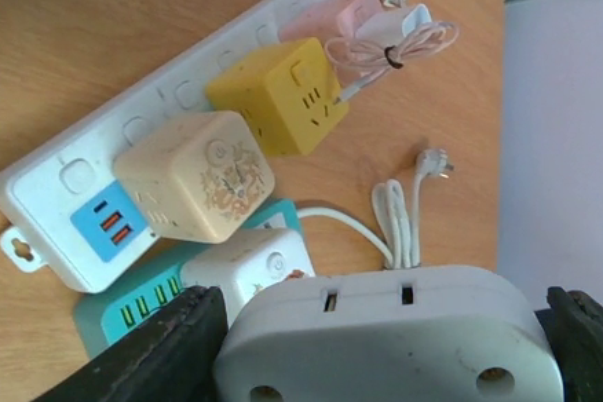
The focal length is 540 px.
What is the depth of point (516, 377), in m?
0.080
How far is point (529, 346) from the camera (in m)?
0.079
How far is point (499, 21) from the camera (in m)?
0.849
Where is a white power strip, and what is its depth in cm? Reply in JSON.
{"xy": [421, 365], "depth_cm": 8.0}
